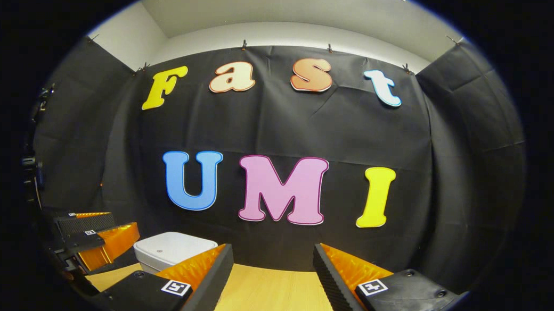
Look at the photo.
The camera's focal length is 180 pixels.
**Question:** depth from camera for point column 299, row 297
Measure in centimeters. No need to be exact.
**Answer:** 41 cm.

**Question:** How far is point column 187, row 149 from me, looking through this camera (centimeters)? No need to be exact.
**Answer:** 67 cm.

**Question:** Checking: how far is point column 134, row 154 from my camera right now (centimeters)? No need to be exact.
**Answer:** 65 cm.

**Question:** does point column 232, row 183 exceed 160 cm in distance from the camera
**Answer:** No.

